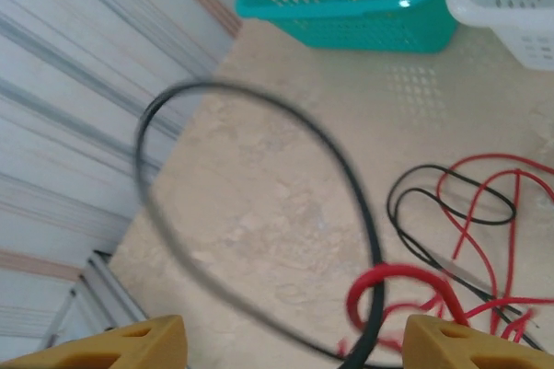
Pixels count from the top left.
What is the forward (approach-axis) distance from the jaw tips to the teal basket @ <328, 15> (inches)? 11.9 inches
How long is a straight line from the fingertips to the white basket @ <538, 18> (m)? 0.237 meters
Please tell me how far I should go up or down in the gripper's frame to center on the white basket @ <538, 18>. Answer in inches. up 2.9 inches
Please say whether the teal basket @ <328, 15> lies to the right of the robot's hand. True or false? true
